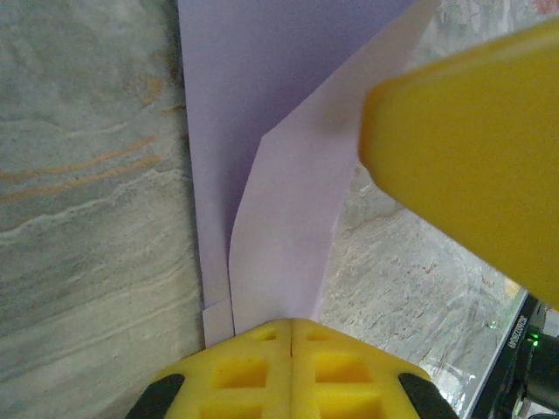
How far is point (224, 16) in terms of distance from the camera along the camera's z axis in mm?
68

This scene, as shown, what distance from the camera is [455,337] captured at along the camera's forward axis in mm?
203

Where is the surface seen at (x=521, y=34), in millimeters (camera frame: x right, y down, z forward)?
(30, -22, 43)

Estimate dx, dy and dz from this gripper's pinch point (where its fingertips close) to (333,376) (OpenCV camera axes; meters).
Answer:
(0.009, 0.000, -0.020)

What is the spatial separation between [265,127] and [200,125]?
0.02 metres

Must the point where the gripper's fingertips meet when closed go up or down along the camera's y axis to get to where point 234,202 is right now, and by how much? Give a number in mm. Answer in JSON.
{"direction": "up", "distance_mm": 37}

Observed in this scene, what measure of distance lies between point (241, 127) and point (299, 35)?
0.03 m

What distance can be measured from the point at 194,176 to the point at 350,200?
0.06 meters

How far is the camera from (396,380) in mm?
61

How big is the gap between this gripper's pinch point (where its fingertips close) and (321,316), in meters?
0.02

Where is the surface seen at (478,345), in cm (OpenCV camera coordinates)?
(13.8, 9.6, 24.0)

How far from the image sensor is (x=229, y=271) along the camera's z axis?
78 mm

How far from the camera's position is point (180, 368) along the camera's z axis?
0.216 ft

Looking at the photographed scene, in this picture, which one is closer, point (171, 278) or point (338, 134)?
point (171, 278)

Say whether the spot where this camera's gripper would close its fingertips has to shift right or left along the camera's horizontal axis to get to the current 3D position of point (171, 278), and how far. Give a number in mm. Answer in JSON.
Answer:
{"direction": "left", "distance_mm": 24}

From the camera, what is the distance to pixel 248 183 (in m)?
0.08

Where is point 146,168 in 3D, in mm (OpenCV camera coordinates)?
(-25, -8, 63)

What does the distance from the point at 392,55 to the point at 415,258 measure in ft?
0.27

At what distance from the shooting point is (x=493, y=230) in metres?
0.04

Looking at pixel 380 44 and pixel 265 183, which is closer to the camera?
pixel 265 183

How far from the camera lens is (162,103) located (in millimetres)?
64

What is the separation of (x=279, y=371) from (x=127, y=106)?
0.06 m

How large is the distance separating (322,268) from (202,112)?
0.189 feet

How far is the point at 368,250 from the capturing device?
0.12 meters

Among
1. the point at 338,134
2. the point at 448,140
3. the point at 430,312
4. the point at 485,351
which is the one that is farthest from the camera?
the point at 485,351

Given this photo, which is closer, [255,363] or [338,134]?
[255,363]

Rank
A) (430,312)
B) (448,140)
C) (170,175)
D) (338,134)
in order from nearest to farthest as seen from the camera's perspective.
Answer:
(448,140) < (170,175) < (338,134) < (430,312)
